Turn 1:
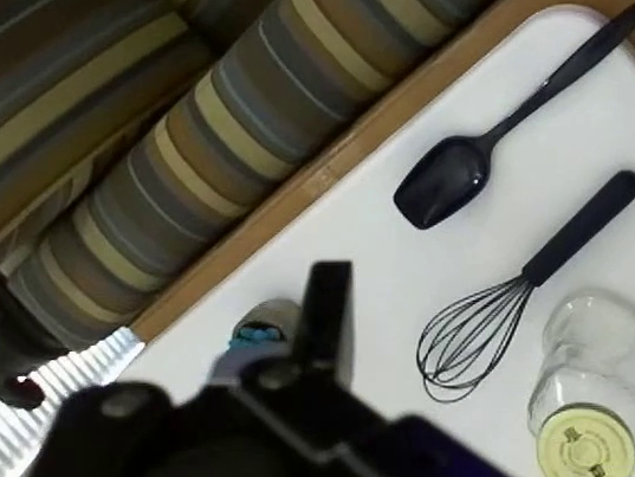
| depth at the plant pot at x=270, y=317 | 81.5 centimeters |
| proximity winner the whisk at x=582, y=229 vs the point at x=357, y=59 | the whisk at x=582, y=229 |
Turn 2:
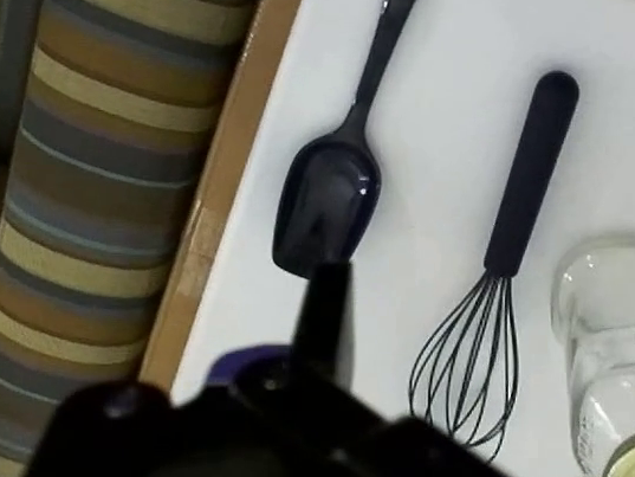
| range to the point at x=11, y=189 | 66.0 centimeters |
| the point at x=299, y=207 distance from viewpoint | 50.7 centimeters |
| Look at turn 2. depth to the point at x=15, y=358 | 71.1 centimeters |
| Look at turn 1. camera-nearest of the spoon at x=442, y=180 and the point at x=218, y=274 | the spoon at x=442, y=180 |
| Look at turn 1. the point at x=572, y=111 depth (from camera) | 67.1 centimeters |
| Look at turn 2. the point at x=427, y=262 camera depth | 53.5 centimeters |
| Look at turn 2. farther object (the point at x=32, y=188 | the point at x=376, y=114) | the point at x=32, y=188 |
